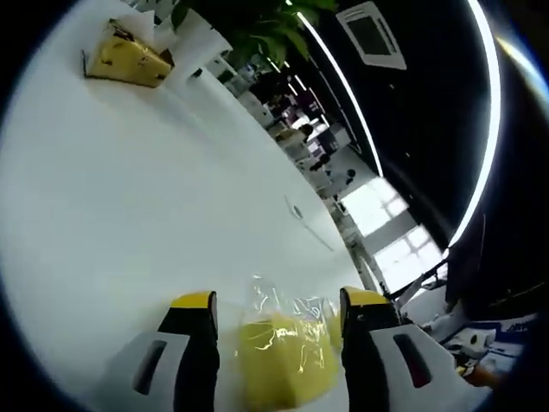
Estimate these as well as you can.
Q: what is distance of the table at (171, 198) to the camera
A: About 14 centimetres from the camera.
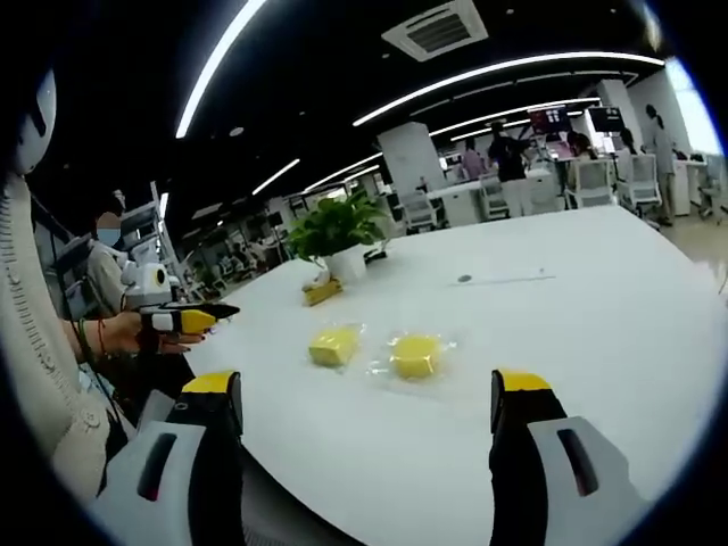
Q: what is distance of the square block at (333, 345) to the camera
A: About 45 centimetres from the camera.
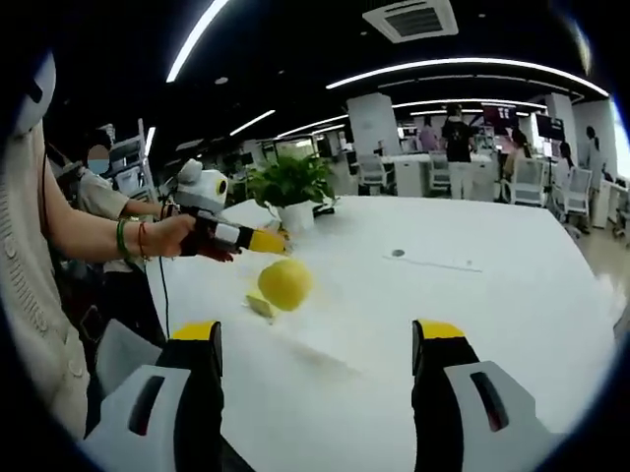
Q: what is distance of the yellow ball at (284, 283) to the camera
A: About 29 centimetres from the camera.
